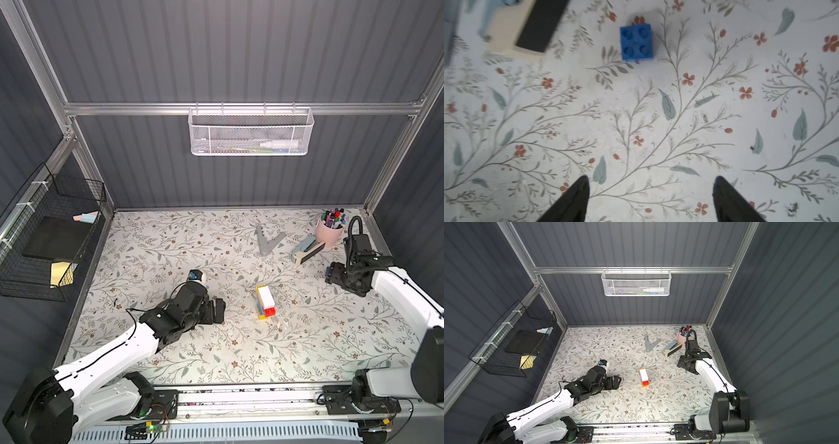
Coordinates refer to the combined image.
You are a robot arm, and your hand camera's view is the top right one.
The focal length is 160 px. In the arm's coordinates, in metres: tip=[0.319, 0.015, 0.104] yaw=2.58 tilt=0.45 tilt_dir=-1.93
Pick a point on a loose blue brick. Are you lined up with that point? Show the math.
Loose blue brick: at (636, 42)
Spot straight below the gripper: (661, 136)
Error right in the picture: about -0.025 m
Error up in the picture: about 0.094 m
Picture right, in the arm's axes = (cos(yaw), sin(yaw)) = (cos(2.58), sin(2.58)) = (-0.846, 0.533)
Picture up, in the arm's axes = (-sin(yaw), cos(yaw)) = (-0.533, -0.846)
Move = error right * picture right + error up * picture up = -0.025 * (-0.846, 0.533) + 0.094 * (-0.533, -0.846) = (-0.029, -0.093) m
Target = tip + move = (0.319, 0.015) + (-0.029, -0.093) = (0.290, -0.078) m
Distance to move = sqrt((-0.029)^2 + (-0.093)^2) = 0.097 m
Lined up (within 0.02 m)? 0.097 >= 0.02, so no
